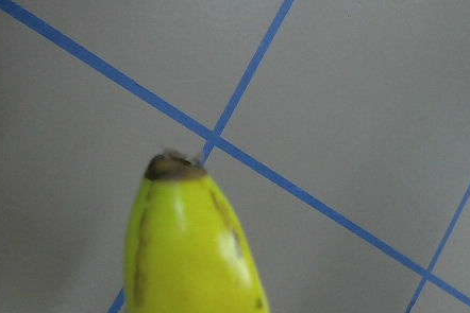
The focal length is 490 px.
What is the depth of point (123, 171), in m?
0.433
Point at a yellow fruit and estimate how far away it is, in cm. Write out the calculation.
Position in the image: (196, 297)
Edges: (126, 254), (251, 254)
Span in the image = 251 - 126 = 125 px
Actual span ≈ 3.2 cm
Distance = focal length × actual span / span in the image = 490 × 3.2 / 125 = 12.5 cm
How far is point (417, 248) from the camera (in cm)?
62.8
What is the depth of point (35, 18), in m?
0.380
